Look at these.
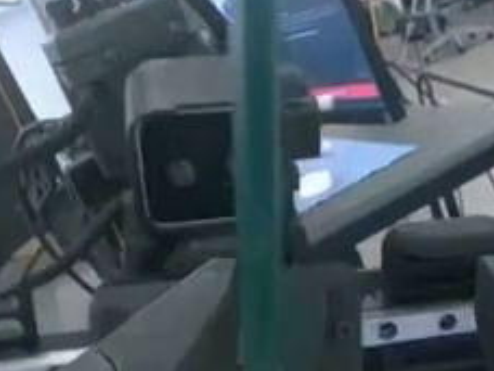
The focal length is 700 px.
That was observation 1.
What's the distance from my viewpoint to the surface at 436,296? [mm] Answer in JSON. {"result_mm": 223}
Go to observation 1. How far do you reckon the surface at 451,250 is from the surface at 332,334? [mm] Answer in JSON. {"result_mm": 48}
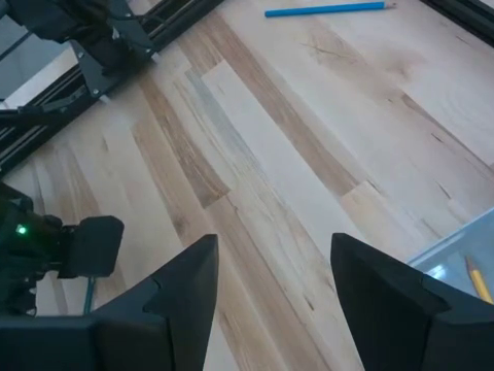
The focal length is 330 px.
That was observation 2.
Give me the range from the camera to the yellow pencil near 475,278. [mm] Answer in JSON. {"result_mm": 284}
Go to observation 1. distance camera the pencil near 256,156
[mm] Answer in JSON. {"result_mm": 107}
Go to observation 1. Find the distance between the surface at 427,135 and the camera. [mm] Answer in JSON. {"result_mm": 1143}
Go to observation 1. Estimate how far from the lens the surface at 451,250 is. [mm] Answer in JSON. {"result_mm": 214}
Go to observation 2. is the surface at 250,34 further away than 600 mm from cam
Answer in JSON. {"result": false}
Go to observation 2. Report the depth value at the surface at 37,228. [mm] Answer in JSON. {"result_mm": 316}
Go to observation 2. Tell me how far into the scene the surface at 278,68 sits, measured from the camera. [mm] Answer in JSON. {"result_mm": 442}
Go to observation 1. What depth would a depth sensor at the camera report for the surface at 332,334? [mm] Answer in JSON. {"result_mm": 196}
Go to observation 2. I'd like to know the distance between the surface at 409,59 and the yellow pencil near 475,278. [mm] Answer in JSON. {"result_mm": 242}
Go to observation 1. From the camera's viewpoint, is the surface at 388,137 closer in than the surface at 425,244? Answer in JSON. {"result": false}
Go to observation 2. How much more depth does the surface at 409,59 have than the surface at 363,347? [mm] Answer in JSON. {"result_mm": 296}
